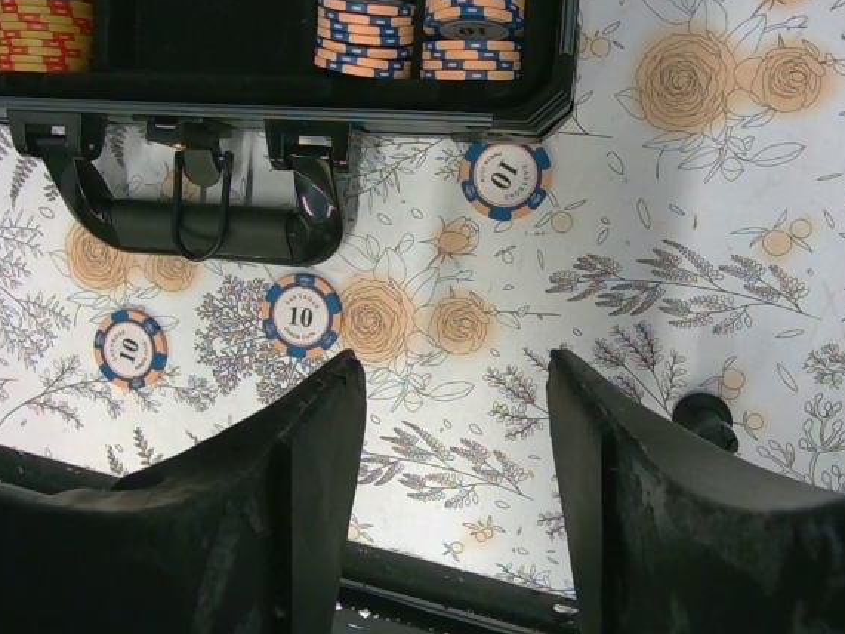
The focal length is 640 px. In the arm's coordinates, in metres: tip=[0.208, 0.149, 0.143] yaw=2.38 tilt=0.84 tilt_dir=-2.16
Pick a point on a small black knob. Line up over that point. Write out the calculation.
Small black knob: at (708, 418)
Where the gripper would land: (518, 310)
Gap right in the image ≈ 0.079 m
Gap up in the image ≈ -0.044 m
Image right, in the arm's axes = (cos(yaw), sin(yaw)) = (cos(2.38), sin(2.38)) = (-0.724, 0.690)
Image up, in the arm's axes = (-sin(yaw), cos(yaw)) = (-0.690, -0.724)
Move = gap right · image right + gap up · image up = 0.079 · (-0.724, 0.690) + (-0.044) · (-0.690, -0.724) = (-0.027, 0.086) m
New position = tip + move = (0.208, 0.149) + (-0.027, 0.086) = (0.181, 0.235) m
Length of the move = √((-0.027)² + 0.086²) = 0.090 m
Lined up to begin with (within 0.02 m)? 0.090 ≥ 0.02, so no
